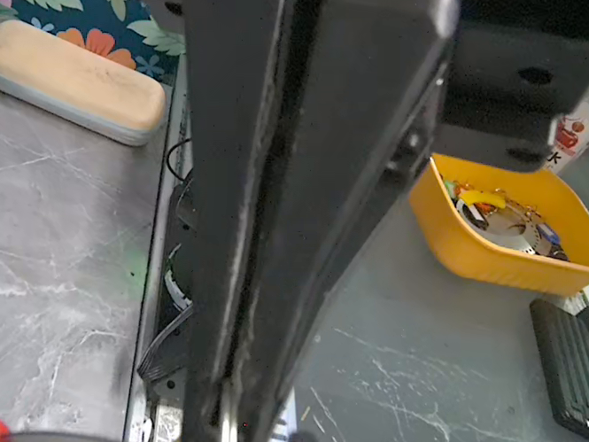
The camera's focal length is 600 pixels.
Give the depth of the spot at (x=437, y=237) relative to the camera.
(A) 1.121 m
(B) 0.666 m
B
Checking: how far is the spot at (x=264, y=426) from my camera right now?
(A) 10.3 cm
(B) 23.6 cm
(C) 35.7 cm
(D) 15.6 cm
A
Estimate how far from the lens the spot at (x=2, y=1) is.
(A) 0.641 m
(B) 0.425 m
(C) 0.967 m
A
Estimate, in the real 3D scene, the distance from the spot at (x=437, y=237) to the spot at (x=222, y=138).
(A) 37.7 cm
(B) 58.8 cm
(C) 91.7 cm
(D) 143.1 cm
B
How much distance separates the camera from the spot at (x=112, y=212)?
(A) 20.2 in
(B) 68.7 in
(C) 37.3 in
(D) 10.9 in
A
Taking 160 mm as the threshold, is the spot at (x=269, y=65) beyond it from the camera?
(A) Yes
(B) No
B
